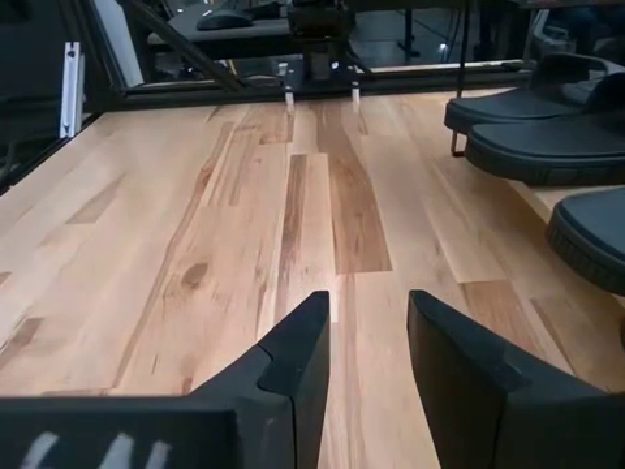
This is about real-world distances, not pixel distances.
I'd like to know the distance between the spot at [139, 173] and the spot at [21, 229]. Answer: ~135 millimeters
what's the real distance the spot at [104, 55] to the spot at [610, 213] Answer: About 737 millimeters, straight-line.
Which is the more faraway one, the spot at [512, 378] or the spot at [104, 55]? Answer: Looks like the spot at [104, 55].
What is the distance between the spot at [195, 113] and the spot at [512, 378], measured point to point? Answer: About 687 millimeters.
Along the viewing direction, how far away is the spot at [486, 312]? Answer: 278 millimeters.
